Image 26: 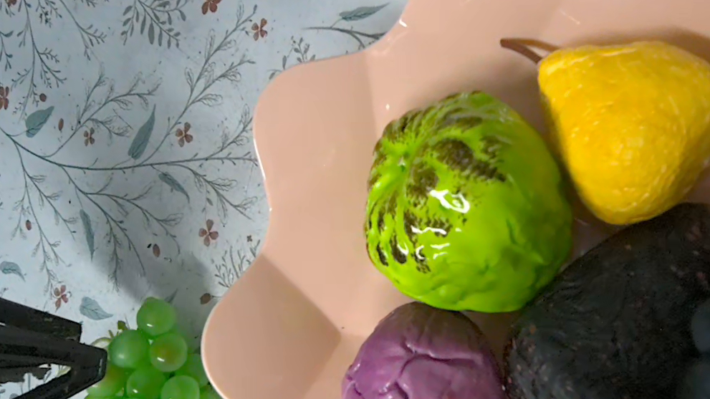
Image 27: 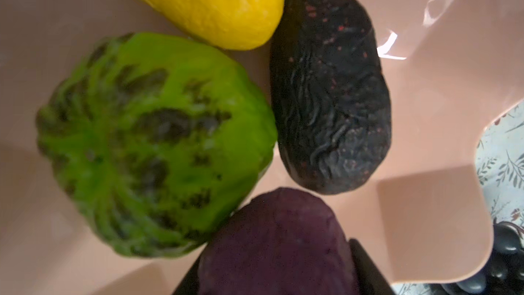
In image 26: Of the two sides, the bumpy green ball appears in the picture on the right.
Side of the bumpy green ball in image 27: left.
